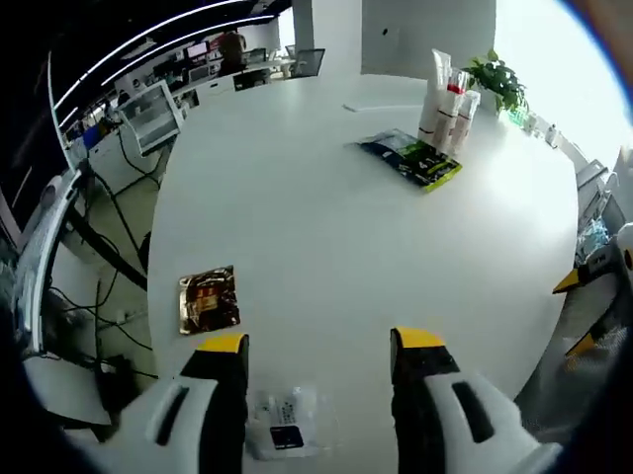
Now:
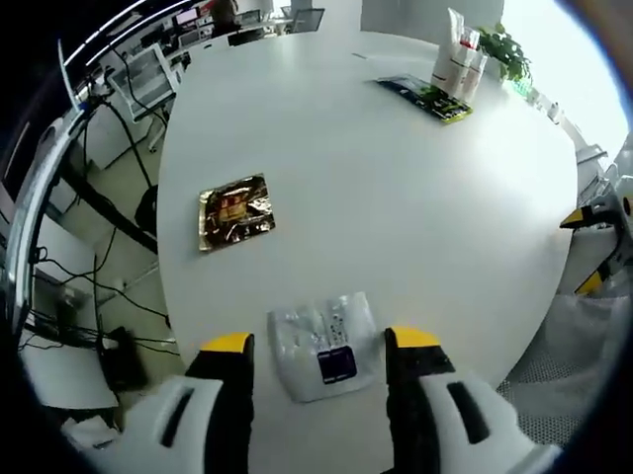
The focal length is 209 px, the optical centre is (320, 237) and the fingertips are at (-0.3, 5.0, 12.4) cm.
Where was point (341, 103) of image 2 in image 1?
[319, 176]
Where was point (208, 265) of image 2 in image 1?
[187, 346]
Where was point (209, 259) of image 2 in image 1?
[188, 340]
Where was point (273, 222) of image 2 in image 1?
[238, 319]
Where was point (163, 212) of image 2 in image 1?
[152, 289]
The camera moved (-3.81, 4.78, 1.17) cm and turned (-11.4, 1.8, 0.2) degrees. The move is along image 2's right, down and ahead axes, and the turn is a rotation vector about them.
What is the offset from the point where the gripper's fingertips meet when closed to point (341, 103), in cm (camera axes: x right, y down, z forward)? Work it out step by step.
Same point in image 1: (319, 176)
Lens distortion: too large to triangulate
Estimated depth ≈ 23.2 cm
Right of the camera ≈ 2.8 cm
Down from the camera ≈ -17.6 cm
Offset = (right, down, depth) − fingertips = (2.8, -17.6, 23.2) − (-0.3, 5.0, 12.4) = (3.1, -22.6, 10.8) cm
Between the fingers? no
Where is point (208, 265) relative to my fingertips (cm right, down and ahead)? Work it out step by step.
Same point in image 1: (187, 346)
Lens distortion: too large to triangulate
Estimated depth ≈ 14.0 cm
Right of the camera ≈ -8.4 cm
Down from the camera ≈ 2.1 cm
Offset = (right, down, depth) − fingertips = (-8.4, 2.1, 14.0) − (-0.3, 5.0, 12.4) = (-8.1, -2.9, 1.6) cm
Between the fingers? no
